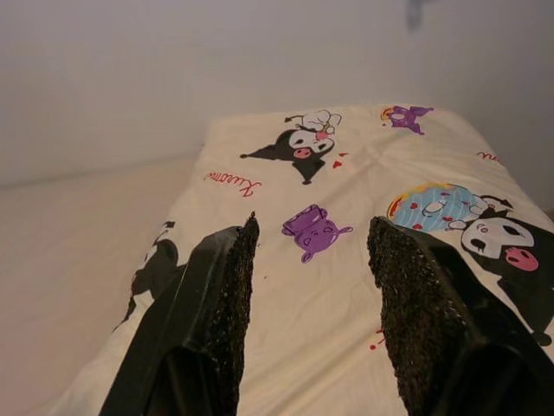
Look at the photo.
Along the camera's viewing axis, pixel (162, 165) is 990 millimetres out.
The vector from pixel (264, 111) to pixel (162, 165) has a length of 323 millimetres.
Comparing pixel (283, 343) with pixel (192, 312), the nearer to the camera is pixel (192, 312).
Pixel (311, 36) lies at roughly 830 millimetres from the camera.
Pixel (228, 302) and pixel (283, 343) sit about 378 millimetres from each other.
